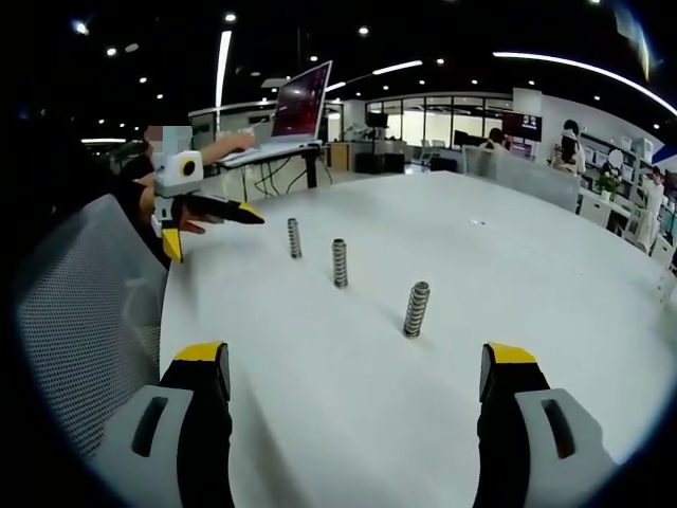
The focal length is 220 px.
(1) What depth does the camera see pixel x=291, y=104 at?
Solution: 25.2 inches
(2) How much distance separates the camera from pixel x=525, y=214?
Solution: 20.8 inches
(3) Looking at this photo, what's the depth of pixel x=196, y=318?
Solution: 8.2 inches
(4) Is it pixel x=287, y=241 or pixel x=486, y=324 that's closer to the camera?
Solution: Pixel x=486, y=324
